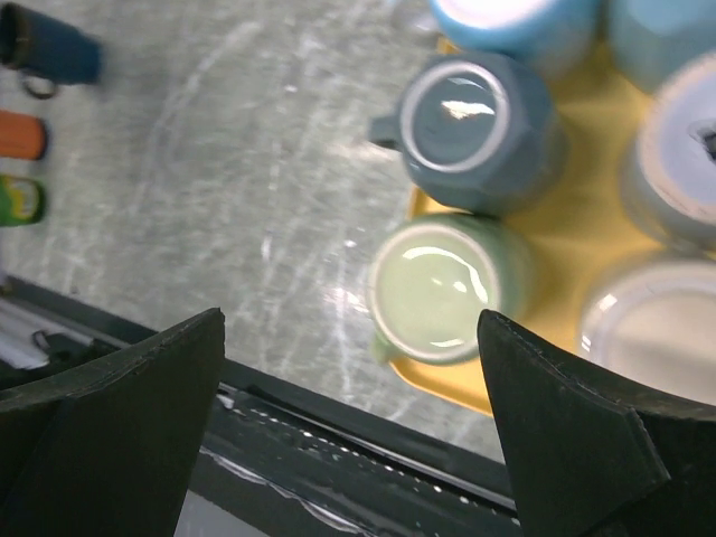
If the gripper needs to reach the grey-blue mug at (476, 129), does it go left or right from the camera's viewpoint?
Right.
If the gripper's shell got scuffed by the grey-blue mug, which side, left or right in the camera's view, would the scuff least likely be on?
Left.
